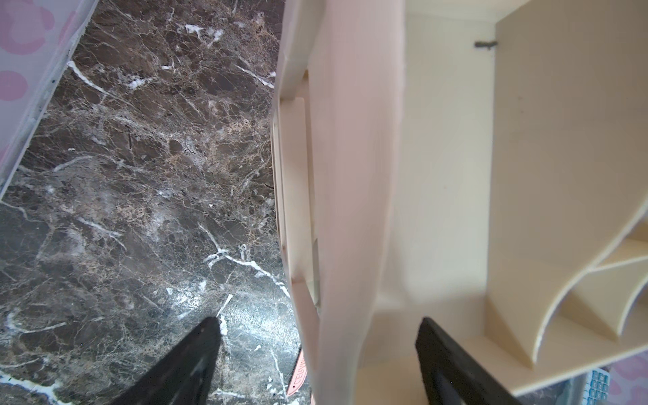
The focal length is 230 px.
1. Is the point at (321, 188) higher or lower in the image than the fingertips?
higher
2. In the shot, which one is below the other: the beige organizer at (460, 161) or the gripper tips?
the gripper tips
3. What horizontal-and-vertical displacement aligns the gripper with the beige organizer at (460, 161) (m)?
0.072 meters right / 0.054 meters up
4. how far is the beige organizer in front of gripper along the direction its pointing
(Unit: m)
0.047 meters
